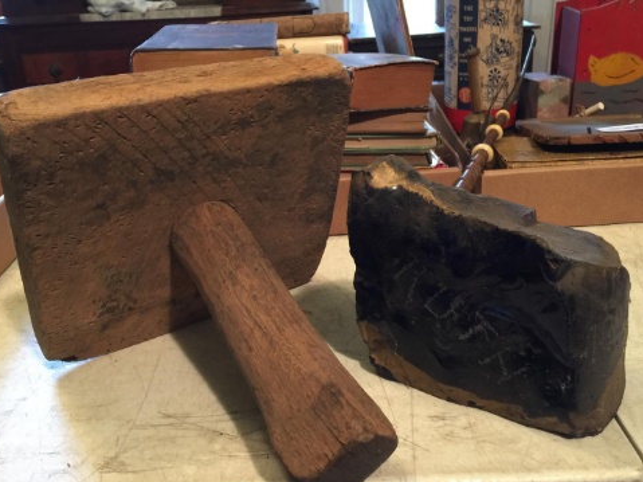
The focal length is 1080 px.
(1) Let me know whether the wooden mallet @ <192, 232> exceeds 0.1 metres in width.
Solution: yes
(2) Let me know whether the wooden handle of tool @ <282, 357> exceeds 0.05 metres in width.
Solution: no
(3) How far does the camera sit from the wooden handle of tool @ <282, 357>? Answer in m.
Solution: 0.501
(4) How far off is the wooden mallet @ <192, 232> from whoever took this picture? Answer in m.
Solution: 0.550
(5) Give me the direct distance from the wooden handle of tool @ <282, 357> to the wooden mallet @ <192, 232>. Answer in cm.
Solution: 9.1
